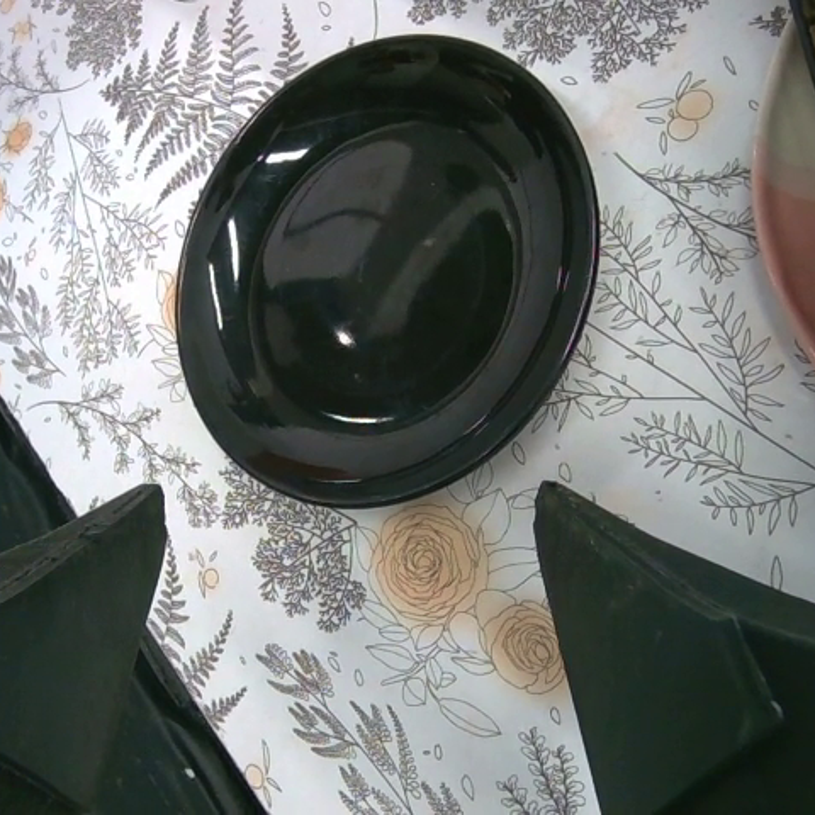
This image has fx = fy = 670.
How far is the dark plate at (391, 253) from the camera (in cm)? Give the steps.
Actual span ≈ 14.3 cm
Edges: (277, 490), (496, 52)
Apparent span = √((496 − 277)² + (490 − 52)²) = 490 px
Depth = focal length × actual span / apparent span = 670 × 14.3 / 490 = 19.6 cm
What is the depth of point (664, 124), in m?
0.203
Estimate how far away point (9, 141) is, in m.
0.365
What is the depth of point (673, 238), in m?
0.198
